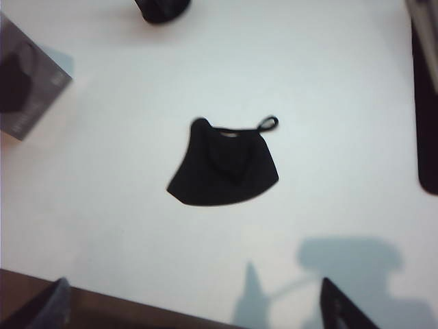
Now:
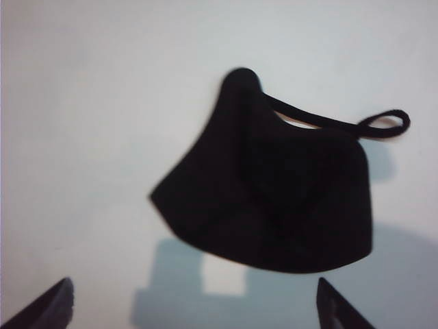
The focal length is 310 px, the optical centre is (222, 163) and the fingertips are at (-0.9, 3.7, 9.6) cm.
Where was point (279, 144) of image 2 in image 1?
[224, 146]
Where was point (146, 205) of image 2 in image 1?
[166, 195]
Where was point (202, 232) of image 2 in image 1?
[197, 197]
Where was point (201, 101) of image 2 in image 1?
[182, 138]
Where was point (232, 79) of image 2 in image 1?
[195, 124]
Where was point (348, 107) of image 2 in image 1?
[250, 122]
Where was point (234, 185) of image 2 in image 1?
[208, 170]
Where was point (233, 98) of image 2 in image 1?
[197, 131]
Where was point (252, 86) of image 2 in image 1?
[205, 124]
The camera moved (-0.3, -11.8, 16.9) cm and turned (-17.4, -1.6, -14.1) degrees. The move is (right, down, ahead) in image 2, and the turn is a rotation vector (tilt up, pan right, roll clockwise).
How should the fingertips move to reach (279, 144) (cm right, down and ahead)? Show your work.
In image 1: (224, 146)
Lens distortion: small
Without the rotation = (224, 146) rotated by (17.4, 1.6, 14.1) degrees = (250, 50)
Shift in y = 50 − 144 = -94 px
Pixels from centre = 50 − 163 = -113 px
Depth = (focal length × move down − pixels from centre × move ahead) / shift = (310 × (-11.8) − (-113) × 16.9) / (-94) = (-3658 − (-1909.7)) / (-94) = -1748.3 / (-94) = 18.6 cm
Right of the camera = (x − centre x) × depth / focal length = (279 − 222) × 18.6 / 310 = 3.4 cm
Down from the camera = (y − centre y) × depth / focal length = (144 − 163) × 18.6 / 310 = -1.1 cm
From the fingertips = (right, down, depth) − fingertips = (3.4, -1.1, 18.6) − (-0.9, 3.7, 9.6) = (4.3, -4.8, 9.0) cm
Between the fingers? no
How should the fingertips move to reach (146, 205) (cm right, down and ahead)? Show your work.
In image 1: (166, 195)
Lens distortion: small
Without the rotation = (166, 195) rotated by (17.4, 1.6, 14.1) degrees = (179, 87)
Shift in y = 87 − 205 = -118 px
Pixels from centre = 87 − 163 = -76 px
Depth = (focal length × move down − pixels from centre × move ahead) / shift = (310 × (-11.8) − (-76) × 16.9) / (-118) = (-3658 − (-1284.4)) / (-118) = -2373.6 / (-118) = 20.1 cm
Right of the camera = (x − centre x) × depth / focal length = (146 − 222) × 20.1 / 310 = -4.9 cm
Down from the camera = (y − centre y) × depth / focal length = (205 − 163) × 20.1 / 310 = 2.7 cm
From the fingertips = (right, down, depth) − fingertips = (-4.9, 2.7, 20.1) − (-0.9, 3.7, 9.6) = (-4.0, -1.0, 10.5) cm
Between the fingers? no
